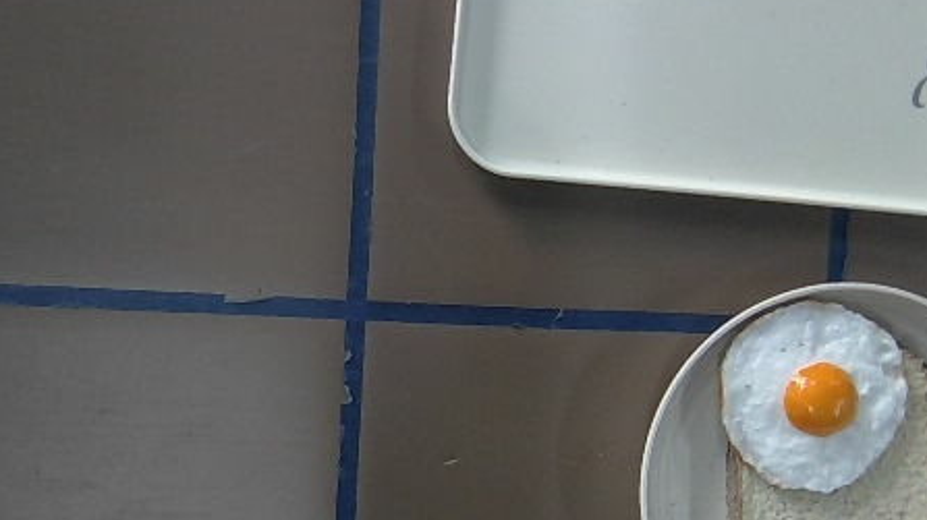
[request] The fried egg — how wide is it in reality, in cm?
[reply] 8.8 cm
